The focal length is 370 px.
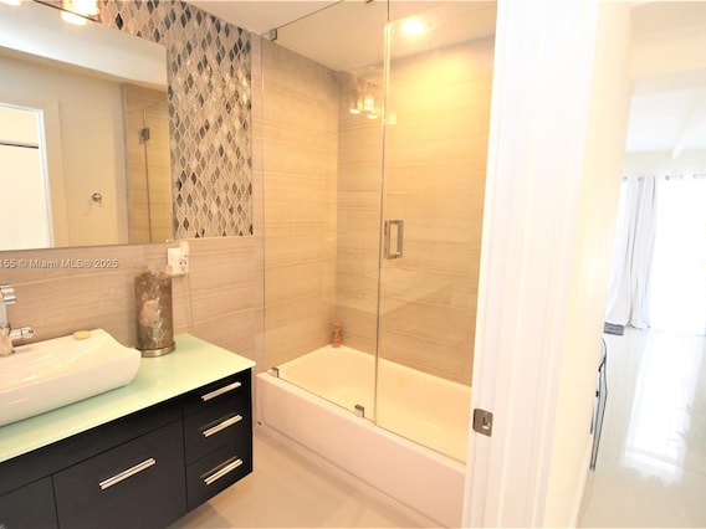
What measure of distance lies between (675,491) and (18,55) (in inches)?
152

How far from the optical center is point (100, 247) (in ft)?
5.58

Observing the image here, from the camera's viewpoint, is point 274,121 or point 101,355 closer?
point 101,355

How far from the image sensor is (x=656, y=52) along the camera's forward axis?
1914mm

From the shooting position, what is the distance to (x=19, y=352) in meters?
1.46

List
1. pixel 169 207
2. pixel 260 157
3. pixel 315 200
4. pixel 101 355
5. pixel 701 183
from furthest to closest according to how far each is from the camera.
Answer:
pixel 701 183
pixel 315 200
pixel 260 157
pixel 169 207
pixel 101 355

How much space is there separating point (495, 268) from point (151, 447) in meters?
1.45

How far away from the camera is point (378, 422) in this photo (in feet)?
6.69

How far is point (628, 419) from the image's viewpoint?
9.37ft

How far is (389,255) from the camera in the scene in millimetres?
2679

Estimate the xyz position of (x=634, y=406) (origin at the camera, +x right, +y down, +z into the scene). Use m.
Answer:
(2.35, 1.19, 3.06)

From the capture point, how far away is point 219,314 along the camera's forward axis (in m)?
2.22

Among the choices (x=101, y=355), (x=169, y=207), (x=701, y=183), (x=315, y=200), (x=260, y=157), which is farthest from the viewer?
(x=701, y=183)

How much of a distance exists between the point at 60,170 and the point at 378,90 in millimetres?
1935

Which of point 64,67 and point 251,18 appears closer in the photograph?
point 64,67

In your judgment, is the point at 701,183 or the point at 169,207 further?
the point at 701,183

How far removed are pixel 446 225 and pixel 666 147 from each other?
4542 mm

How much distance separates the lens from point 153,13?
1.78 metres

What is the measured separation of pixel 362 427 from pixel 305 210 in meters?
1.55

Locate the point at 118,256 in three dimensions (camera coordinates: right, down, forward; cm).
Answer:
(-111, -4, 176)

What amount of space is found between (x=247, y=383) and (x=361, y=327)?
132cm

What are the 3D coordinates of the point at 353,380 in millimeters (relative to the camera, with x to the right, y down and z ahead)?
(6, 900, 2855)

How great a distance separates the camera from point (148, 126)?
181 cm
